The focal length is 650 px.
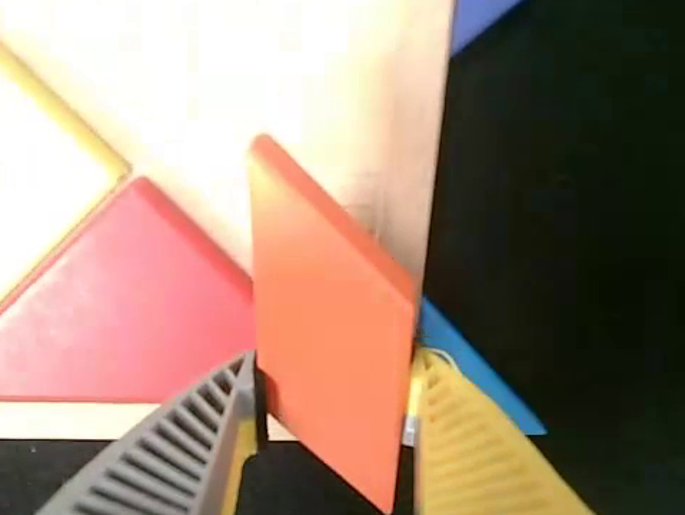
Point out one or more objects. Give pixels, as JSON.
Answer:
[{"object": "orange parallelogram", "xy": [333, 344]}]

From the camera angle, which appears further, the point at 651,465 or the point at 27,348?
the point at 651,465

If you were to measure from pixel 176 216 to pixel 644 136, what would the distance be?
0.322ft

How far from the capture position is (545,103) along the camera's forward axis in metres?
0.136

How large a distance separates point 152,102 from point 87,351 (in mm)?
54

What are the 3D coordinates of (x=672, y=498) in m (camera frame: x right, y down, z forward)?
(0.085, 0.062, 0.172)

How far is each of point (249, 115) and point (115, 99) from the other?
2.5 cm

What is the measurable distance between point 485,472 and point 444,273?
0.059m

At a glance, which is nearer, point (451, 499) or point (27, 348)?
point (451, 499)

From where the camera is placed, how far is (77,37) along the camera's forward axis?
0.118m

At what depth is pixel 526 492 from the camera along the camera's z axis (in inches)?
3.55

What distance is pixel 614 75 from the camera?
0.444 ft

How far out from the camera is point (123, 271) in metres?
0.130

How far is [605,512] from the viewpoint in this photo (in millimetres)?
172

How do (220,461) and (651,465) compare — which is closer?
(220,461)

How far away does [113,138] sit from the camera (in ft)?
0.407

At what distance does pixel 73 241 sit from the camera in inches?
5.06

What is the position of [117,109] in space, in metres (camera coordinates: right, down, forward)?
(-0.043, -0.028, 0.122)
